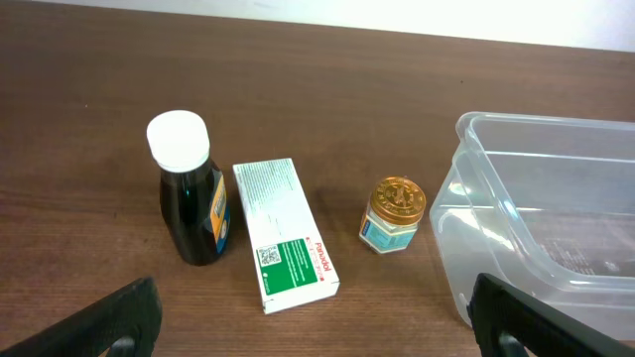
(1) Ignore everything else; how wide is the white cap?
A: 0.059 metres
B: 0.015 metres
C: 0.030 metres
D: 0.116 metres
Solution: C: 0.030 metres
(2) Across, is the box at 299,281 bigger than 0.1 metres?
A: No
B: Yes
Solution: A: No
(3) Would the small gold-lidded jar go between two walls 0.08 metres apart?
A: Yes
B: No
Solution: A: Yes
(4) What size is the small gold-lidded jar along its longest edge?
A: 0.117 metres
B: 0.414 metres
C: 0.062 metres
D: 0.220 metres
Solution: C: 0.062 metres
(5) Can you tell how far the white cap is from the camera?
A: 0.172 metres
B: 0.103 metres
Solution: A: 0.172 metres
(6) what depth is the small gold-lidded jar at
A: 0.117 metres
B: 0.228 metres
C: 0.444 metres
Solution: B: 0.228 metres
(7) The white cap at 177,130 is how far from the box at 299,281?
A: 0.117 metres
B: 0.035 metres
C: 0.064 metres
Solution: A: 0.117 metres
